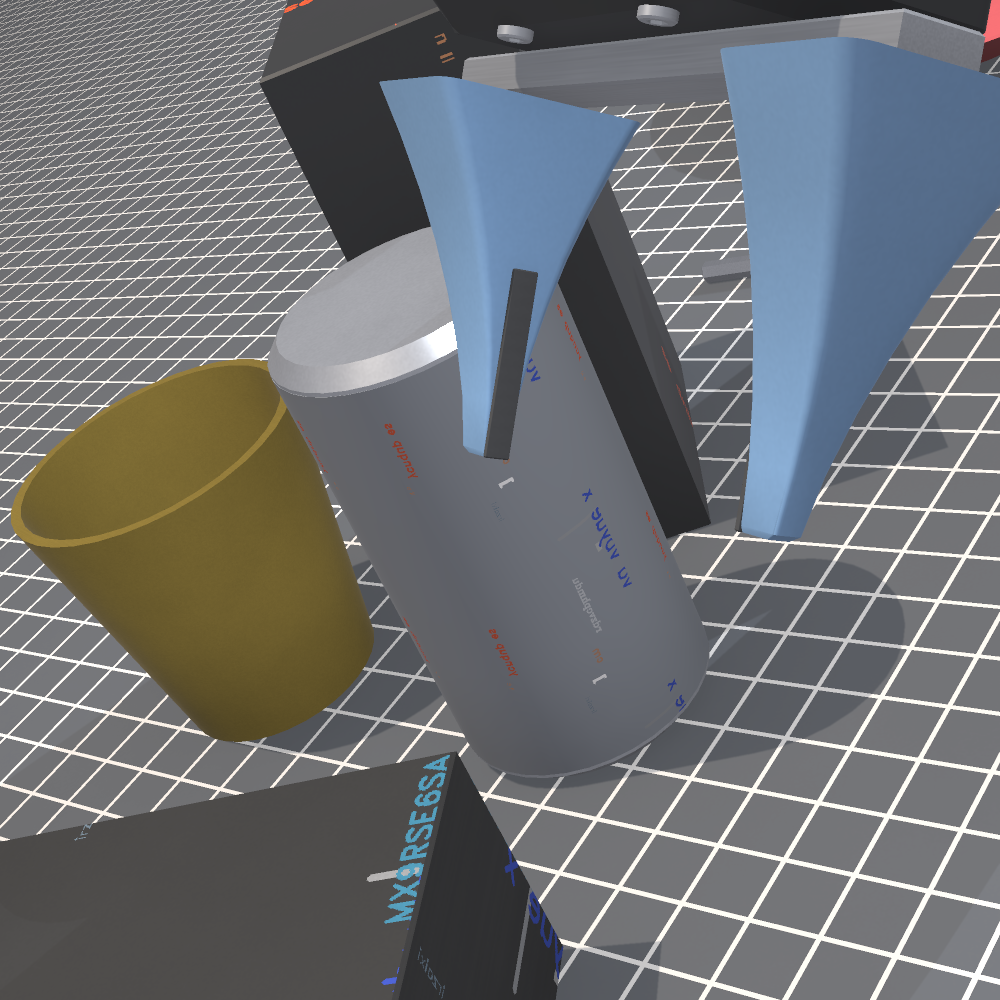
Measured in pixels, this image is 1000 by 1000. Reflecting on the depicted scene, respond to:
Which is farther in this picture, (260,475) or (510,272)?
(260,475)

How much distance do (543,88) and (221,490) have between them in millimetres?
208

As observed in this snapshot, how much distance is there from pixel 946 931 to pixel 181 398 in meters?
0.265

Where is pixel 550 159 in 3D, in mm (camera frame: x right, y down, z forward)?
(8, -51, 259)

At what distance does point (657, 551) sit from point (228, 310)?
390mm

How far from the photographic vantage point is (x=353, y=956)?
306 millimetres

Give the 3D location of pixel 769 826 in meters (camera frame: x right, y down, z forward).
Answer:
(0.059, 0.071, 0.379)

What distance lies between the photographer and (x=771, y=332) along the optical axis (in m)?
0.199

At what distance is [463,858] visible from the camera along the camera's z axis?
1.097ft

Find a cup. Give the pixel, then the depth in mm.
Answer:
[213, 562], 441 mm

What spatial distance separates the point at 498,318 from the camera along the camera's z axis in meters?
0.259

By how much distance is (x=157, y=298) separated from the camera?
2.617ft

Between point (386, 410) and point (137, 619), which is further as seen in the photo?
point (137, 619)

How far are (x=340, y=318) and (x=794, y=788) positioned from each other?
0.144 metres

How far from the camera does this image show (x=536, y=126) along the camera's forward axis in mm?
257

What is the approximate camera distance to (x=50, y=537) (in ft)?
1.549

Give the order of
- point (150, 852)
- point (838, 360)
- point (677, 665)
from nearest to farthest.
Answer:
1. point (838, 360)
2. point (150, 852)
3. point (677, 665)

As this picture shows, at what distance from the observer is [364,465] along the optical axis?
0.370 meters
